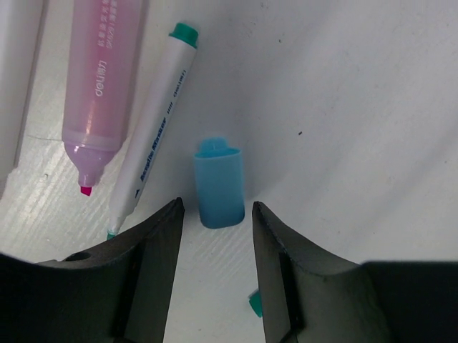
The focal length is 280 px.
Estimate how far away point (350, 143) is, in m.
0.159
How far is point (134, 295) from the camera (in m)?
0.075
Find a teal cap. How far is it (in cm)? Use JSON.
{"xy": [183, 32], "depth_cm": 11.5}
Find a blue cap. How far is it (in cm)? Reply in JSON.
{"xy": [218, 163], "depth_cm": 12.9}
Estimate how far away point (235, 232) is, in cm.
16.4
